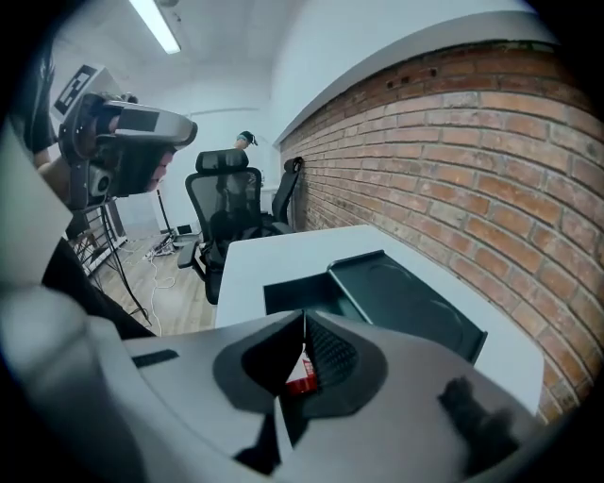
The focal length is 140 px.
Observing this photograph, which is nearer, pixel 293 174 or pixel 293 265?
pixel 293 265

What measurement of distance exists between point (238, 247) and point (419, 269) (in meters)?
0.566

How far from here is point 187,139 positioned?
0.096 m

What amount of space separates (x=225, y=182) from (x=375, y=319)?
3.476 ft

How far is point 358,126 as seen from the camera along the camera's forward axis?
56.8 centimetres

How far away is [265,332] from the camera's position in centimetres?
6.5

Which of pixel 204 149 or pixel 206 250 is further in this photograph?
pixel 204 149

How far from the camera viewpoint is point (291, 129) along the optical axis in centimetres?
129.7

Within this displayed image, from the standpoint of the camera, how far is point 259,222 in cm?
101.4

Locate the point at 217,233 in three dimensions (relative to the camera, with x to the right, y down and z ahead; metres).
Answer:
(-0.600, -0.053, 0.896)

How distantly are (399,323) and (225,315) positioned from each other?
0.928 feet

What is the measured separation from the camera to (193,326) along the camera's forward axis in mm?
822

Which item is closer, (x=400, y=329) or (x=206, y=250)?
(x=400, y=329)

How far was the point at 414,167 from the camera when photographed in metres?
0.377

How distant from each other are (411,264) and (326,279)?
31.1cm

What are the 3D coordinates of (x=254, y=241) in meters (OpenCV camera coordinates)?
(-0.174, 0.000, 0.480)

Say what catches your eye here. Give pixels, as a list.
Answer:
- bottle [300, 382]

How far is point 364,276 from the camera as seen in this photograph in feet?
0.756
